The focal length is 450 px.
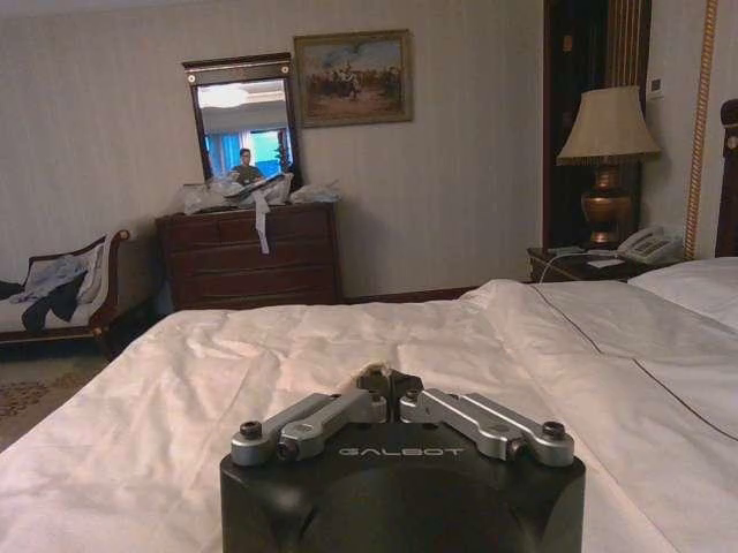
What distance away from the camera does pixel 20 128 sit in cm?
326.2

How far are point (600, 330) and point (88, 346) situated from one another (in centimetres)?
338.3

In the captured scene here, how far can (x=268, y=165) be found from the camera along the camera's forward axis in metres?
3.330

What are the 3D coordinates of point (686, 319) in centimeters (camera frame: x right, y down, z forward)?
(79.6, 9.9, 109.3)

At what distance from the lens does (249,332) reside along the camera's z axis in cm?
138.4

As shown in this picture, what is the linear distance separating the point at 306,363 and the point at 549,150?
2.856 metres

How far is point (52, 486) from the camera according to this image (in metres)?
0.712

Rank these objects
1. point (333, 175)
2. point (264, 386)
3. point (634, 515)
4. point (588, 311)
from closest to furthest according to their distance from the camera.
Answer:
point (634, 515) < point (264, 386) < point (588, 311) < point (333, 175)

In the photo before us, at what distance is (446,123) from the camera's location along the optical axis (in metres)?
3.335

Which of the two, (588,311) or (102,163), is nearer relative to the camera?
(588,311)

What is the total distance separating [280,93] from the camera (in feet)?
10.535

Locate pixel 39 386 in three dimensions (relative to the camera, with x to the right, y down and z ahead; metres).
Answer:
(-1.906, 0.635, 2.648)

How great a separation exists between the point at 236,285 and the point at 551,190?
236.6 centimetres

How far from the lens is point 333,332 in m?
1.338

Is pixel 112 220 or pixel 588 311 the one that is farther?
pixel 112 220

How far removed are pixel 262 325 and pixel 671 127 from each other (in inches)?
77.52

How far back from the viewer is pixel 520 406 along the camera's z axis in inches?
32.84

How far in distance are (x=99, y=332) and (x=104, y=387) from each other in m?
2.034

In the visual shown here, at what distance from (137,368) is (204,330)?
0.288m

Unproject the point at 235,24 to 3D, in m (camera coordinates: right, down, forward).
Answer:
(-0.884, -1.789, 3.140)

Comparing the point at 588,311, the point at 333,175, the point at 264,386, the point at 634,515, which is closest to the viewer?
the point at 634,515

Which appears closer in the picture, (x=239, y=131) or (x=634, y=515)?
(x=634, y=515)

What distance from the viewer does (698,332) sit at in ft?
3.359
